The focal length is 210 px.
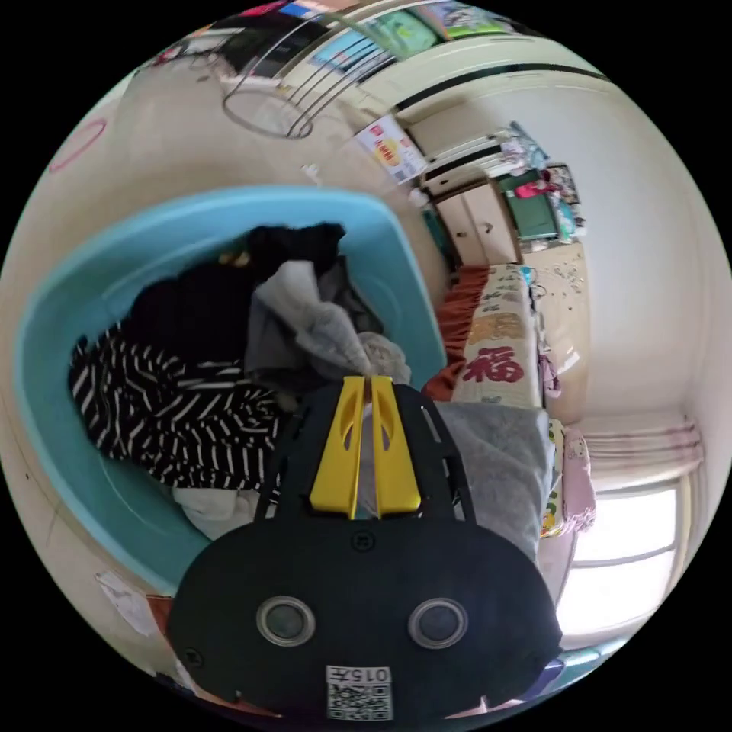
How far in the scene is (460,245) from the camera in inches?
54.25

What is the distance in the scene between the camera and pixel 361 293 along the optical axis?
522 mm

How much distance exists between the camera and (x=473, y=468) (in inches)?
12.35

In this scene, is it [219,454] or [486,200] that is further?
[486,200]

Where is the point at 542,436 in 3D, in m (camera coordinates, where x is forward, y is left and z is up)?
(0.312, -0.325, -0.115)

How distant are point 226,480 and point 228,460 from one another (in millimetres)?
32

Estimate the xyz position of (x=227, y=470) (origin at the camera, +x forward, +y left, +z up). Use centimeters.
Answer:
(25.6, 20.4, -14.1)

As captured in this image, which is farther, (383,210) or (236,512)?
(383,210)

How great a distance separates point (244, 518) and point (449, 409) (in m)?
0.43

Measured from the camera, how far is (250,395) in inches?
11.41

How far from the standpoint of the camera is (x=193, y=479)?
9.06 inches

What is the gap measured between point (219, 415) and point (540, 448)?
52.9 centimetres

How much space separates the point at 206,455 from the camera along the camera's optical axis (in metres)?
0.24

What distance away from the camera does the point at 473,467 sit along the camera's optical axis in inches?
12.38

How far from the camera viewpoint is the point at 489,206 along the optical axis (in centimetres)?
105.8

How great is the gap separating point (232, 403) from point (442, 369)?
513 millimetres

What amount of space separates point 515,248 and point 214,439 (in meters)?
1.83

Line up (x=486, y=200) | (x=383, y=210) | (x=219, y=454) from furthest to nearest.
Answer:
(x=486, y=200) → (x=383, y=210) → (x=219, y=454)

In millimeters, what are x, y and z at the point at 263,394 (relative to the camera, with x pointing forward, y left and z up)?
(299, 156, -30)

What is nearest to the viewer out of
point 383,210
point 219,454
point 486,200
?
point 219,454

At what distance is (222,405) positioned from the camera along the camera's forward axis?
26.5cm

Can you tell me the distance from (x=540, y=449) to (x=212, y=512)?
21.87 inches
